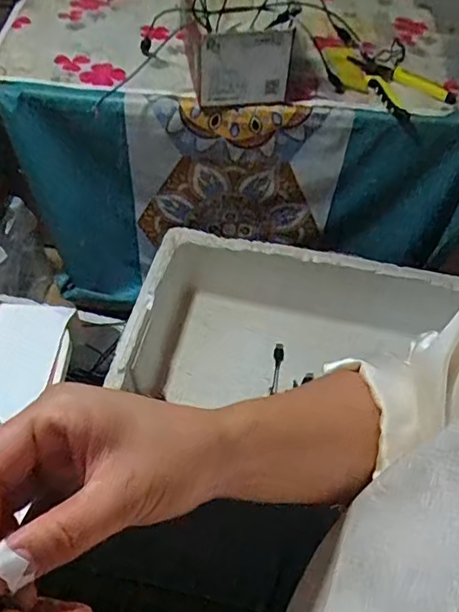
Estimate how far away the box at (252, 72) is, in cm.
70.6
